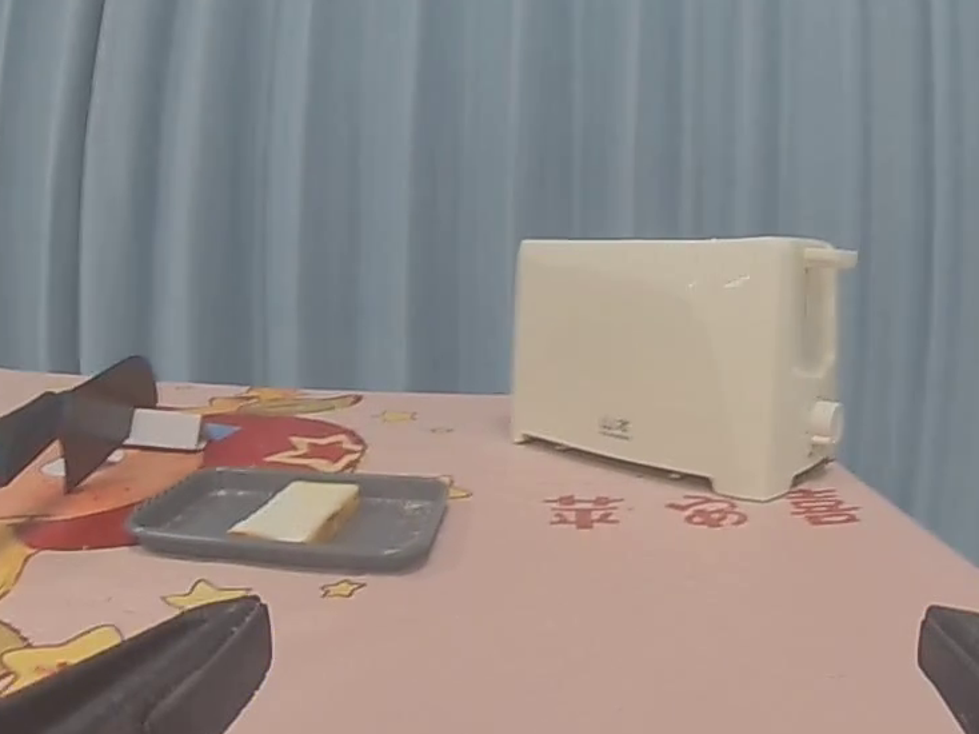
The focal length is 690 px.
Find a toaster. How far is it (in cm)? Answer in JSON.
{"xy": [684, 355], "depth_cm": 43.9}
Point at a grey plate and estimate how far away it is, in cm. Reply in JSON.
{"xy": [400, 511], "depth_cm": 36.9}
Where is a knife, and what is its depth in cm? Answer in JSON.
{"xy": [80, 419], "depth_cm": 36.0}
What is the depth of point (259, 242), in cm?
121.5
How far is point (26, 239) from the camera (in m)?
1.143
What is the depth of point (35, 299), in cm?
114.8
